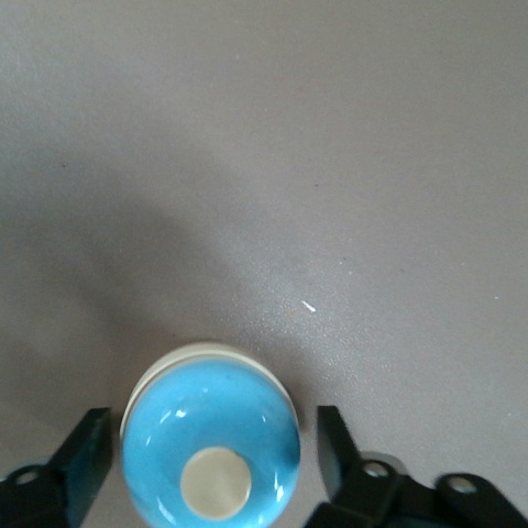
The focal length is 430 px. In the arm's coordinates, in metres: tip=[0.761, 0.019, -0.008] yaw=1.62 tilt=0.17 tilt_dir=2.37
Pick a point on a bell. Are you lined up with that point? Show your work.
Bell: pixel (210, 438)
Going straight down, the gripper lands at: (213, 420)
Error right in the image ≈ -0.003 m
Error up in the image ≈ 0.009 m (as if seen from straight overhead; perspective puts the point's pixel below the landing spot)
Image right, in the arm's axes = (cos(yaw), sin(yaw)) = (cos(1.62), sin(1.62)) = (-0.049, 0.999)
Image up, in the arm's axes = (-sin(yaw), cos(yaw)) = (-0.999, -0.049)
Move = error right · image right + error up · image up = -0.003 · (-0.049, 0.999) + 0.009 · (-0.999, -0.049) = (-0.009, -0.003) m
Goal = tip + move = (0.761, 0.019) + (-0.009, -0.003) = (0.752, 0.016) m
Length of the move = √((-0.009)² + (-0.003)²) = 0.009 m
Lined up (within 0.02 m)? 0.009 < 0.02, so yes
